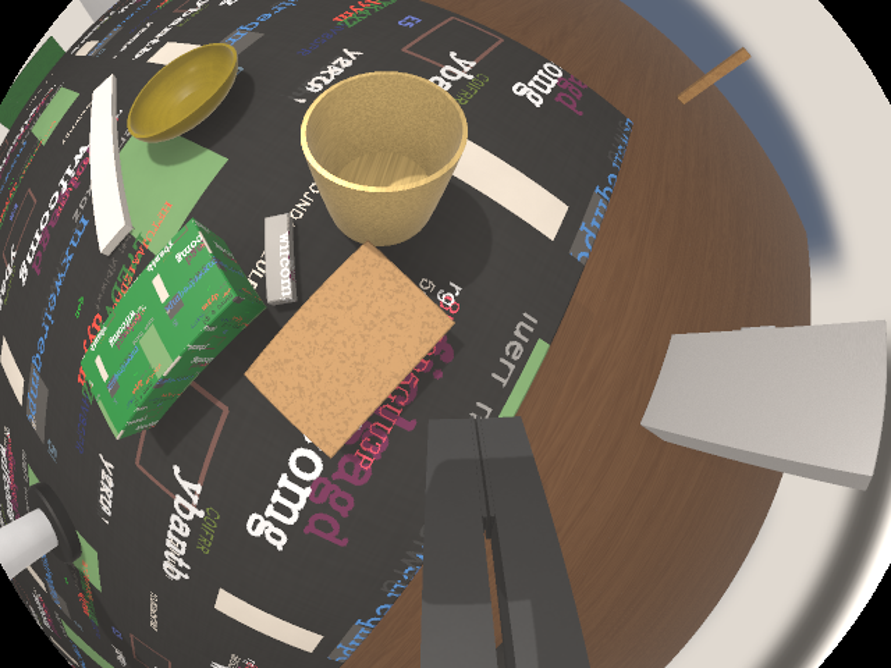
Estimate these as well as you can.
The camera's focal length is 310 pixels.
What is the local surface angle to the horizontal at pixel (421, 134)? 88°.
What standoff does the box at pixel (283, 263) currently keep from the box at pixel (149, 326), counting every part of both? 4 millimetres.
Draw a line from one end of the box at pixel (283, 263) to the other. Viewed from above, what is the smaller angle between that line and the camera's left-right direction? 81°.
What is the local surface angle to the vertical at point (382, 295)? 90°.
